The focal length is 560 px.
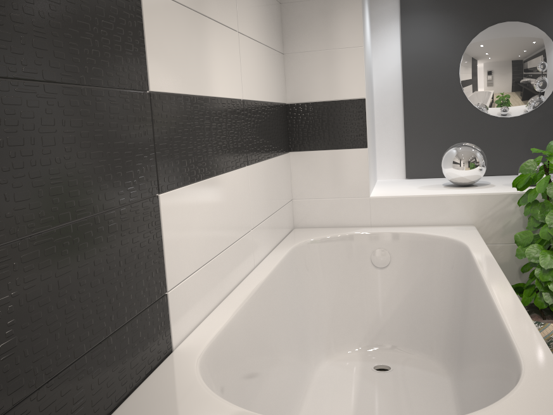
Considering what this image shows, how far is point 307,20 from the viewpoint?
123 inches

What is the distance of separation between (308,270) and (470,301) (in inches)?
34.3

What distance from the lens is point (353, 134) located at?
317 centimetres

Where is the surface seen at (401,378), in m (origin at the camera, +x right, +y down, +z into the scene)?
(0.61, 0.83, 2.74)

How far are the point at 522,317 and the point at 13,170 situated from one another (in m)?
1.45

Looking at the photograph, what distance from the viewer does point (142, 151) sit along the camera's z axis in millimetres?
1458

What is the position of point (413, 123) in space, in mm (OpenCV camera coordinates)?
(949, -578, 3875)

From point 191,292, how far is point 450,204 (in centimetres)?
185

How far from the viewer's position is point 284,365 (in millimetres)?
2396

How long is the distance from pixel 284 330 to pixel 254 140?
853 mm

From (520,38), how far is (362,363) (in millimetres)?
2306

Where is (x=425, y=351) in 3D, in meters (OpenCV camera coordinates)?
(0.78, 0.75, 2.96)

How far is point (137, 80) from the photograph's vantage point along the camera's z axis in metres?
1.44

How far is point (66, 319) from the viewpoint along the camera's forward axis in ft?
3.67

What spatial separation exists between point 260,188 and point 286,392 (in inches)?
35.5

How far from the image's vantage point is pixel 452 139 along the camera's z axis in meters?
3.84

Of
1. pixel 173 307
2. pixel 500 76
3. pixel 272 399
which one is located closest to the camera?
pixel 173 307

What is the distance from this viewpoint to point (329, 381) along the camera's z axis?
276 cm

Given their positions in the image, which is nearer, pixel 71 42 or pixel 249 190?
pixel 71 42

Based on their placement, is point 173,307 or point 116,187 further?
point 173,307

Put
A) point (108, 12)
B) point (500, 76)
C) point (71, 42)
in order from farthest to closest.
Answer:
point (500, 76), point (108, 12), point (71, 42)

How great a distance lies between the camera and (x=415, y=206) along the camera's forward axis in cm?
316

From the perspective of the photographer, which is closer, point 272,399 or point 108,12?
point 108,12
